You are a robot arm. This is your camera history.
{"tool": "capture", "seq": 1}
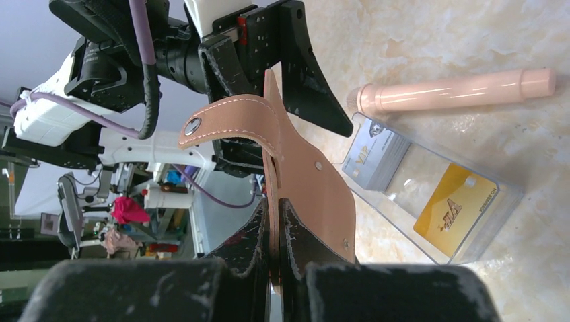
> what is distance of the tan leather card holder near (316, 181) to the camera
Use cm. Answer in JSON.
{"value_cm": 19.0}
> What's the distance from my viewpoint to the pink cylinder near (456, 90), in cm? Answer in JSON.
{"value_cm": 31.4}
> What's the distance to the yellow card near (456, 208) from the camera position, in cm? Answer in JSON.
{"value_cm": 28.6}
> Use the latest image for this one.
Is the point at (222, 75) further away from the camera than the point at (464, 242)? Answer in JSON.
{"value": false}
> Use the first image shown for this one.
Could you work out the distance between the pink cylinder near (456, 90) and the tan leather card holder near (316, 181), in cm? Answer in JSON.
{"value_cm": 22.6}
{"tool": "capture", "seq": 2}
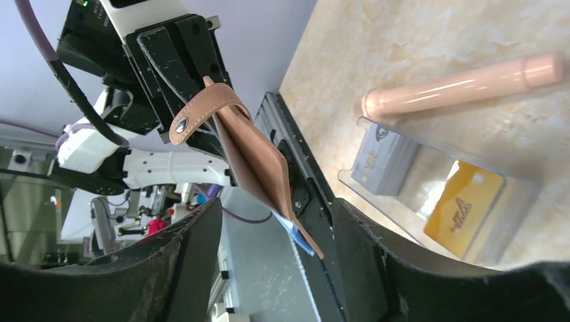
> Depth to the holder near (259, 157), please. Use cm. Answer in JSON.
{"value_cm": 17.2}
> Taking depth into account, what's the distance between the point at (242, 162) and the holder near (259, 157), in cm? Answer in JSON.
{"value_cm": 1.8}
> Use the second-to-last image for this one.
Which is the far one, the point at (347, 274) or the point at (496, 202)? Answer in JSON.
{"value": "point at (496, 202)"}
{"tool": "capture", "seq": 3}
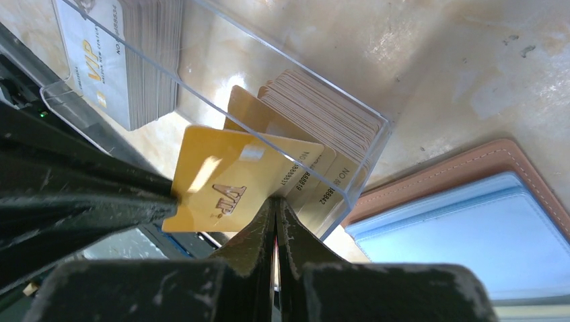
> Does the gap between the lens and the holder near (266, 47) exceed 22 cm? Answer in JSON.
{"value": false}
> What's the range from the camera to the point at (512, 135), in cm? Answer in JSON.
{"value_cm": 11.7}
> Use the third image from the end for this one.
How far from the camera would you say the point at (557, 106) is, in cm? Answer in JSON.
{"value_cm": 26.7}
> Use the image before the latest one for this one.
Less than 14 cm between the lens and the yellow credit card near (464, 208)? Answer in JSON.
{"value": false}
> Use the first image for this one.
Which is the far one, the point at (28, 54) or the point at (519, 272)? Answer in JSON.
{"value": "point at (28, 54)"}
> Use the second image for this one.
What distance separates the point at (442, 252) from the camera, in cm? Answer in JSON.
{"value_cm": 31.9}
